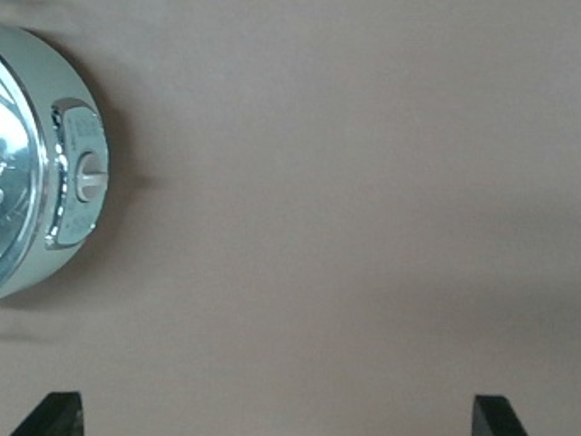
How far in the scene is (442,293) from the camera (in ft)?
1.979

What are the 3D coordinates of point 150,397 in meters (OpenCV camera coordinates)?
(-0.133, 0.171, 0.647)

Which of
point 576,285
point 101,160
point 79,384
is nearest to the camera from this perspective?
point 101,160

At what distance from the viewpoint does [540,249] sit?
58.8cm

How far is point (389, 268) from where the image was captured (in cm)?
60.5

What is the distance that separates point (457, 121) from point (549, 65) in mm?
94

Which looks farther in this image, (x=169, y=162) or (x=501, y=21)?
(x=169, y=162)

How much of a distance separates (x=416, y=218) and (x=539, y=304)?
0.136 meters

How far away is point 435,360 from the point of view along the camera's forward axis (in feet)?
2.010

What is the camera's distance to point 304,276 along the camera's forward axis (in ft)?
2.017

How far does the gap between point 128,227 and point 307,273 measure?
0.566 ft

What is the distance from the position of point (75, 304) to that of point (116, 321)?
0.043 m

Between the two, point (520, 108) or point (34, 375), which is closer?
point (520, 108)

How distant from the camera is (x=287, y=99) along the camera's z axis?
59.3cm

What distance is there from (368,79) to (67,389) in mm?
412

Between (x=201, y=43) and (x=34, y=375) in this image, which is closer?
(x=201, y=43)

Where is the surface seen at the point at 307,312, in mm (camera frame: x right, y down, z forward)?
(16, 87, 619)

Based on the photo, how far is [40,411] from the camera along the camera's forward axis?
143 millimetres

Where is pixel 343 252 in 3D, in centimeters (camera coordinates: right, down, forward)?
(4.9, 3.1, 60.8)

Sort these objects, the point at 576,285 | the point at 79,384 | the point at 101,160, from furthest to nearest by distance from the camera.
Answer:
1. the point at 79,384
2. the point at 576,285
3. the point at 101,160

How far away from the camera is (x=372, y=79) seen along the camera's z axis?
1.910ft

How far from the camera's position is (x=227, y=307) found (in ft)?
2.056

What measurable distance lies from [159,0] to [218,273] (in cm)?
25.5
